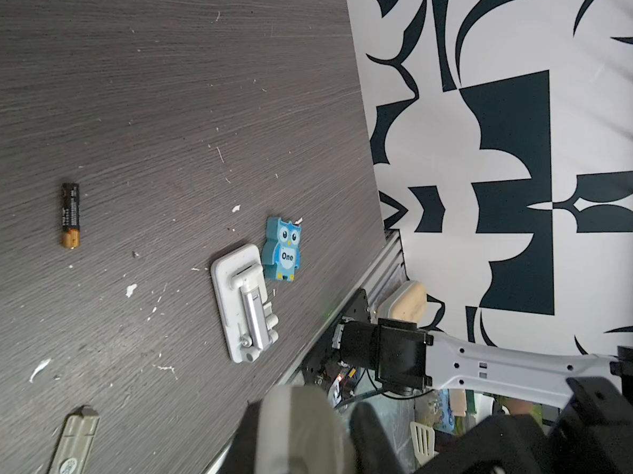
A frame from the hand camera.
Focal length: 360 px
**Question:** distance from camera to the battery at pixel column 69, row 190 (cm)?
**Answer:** approx. 25.2cm

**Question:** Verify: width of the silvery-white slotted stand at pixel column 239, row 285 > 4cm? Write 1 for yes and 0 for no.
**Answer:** 1

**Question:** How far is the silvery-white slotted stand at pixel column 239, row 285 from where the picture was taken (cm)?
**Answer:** approx. 37.0cm

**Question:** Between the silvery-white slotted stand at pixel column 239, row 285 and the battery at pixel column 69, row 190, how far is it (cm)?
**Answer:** approx. 17.4cm

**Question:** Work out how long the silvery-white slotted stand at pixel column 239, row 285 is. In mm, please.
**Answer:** approx. 110mm

